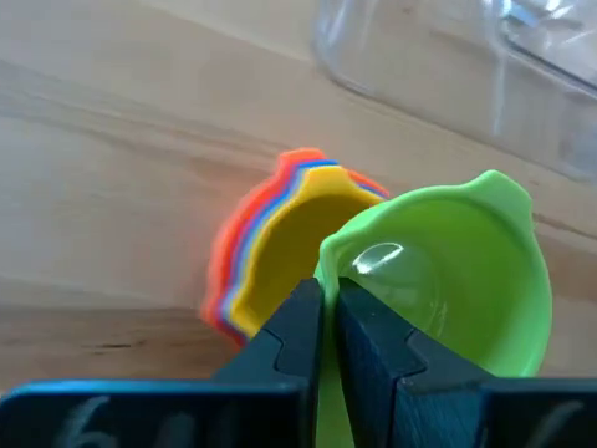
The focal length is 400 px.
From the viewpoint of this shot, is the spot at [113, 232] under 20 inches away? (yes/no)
yes

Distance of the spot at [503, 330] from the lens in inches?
5

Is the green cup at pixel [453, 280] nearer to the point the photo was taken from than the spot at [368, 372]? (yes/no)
no

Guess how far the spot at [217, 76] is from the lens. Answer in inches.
8

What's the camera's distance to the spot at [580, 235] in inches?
11

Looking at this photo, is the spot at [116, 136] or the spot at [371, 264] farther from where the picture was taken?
spot at [116, 136]

